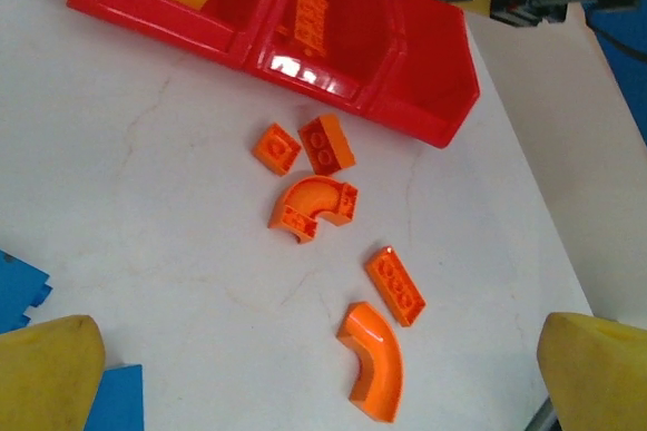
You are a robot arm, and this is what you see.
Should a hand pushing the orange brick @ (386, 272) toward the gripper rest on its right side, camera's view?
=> yes
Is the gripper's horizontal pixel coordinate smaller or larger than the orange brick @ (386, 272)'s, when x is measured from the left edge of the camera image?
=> smaller
